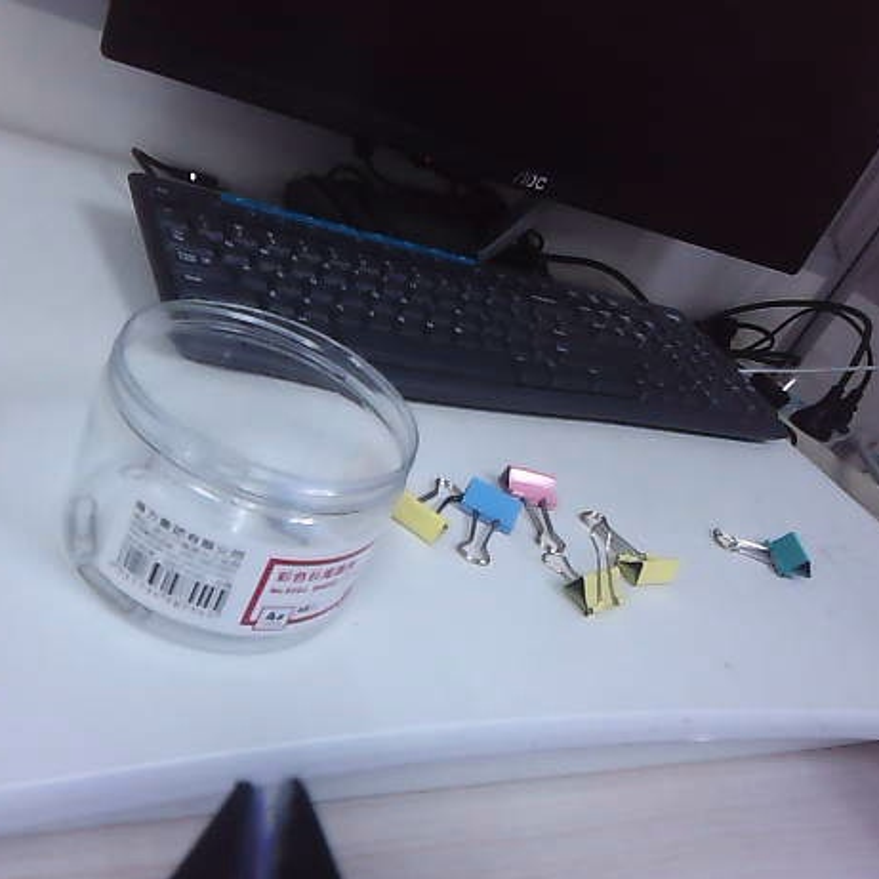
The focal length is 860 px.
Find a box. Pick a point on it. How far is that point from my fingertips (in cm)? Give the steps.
Where the fingertips would meet: at (274, 807), depth: about 9.5 cm
Box: at (237, 477), depth: about 22.4 cm
Ahead = object depth - fingertip depth = 22.4 - 9.5 = 12.9 cm
Right of the fingertips: about -2.2 cm
Down from the fingertips: about -3.3 cm
Total distance = sqrt(ahead^2 + right^2 + down^2) = sqrt(12.9^2 + (-2.2)^2 + (-3.3)^2) = 13.5 cm
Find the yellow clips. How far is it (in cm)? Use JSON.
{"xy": [597, 586], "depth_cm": 36.2}
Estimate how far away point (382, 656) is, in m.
0.288
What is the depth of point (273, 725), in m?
0.247
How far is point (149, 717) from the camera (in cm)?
23.3
